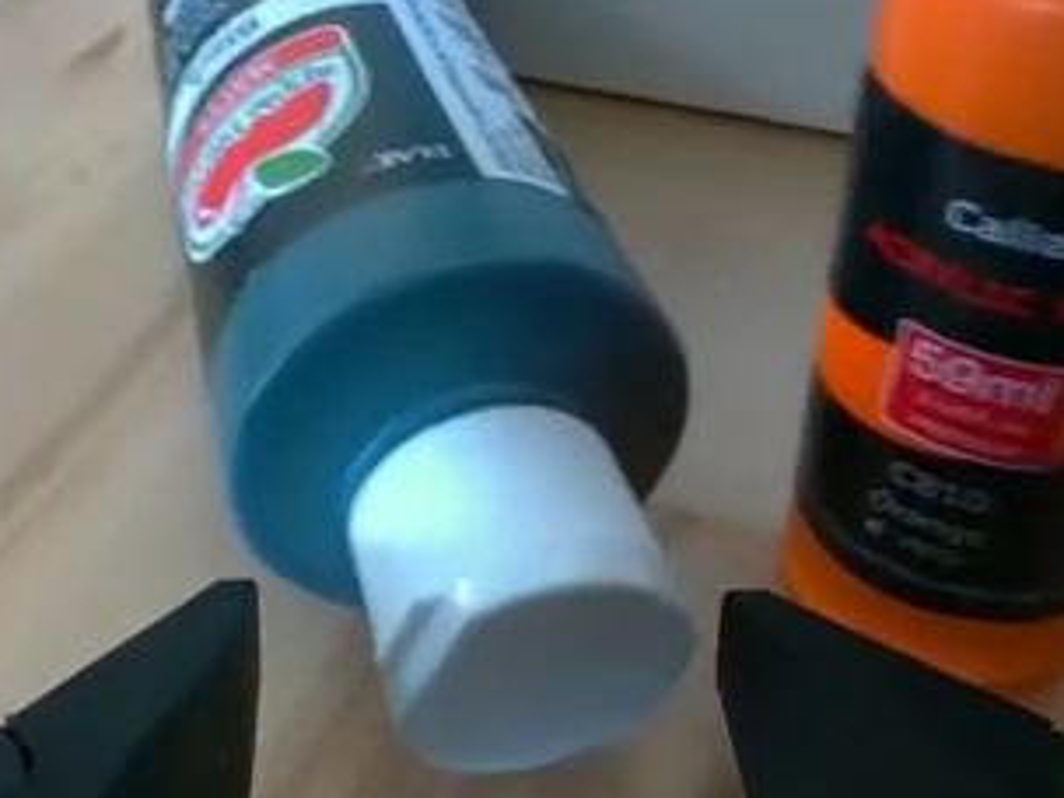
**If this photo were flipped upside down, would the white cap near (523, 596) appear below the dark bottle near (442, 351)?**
No

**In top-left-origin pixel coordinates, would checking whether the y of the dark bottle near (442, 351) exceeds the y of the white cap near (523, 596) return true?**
No

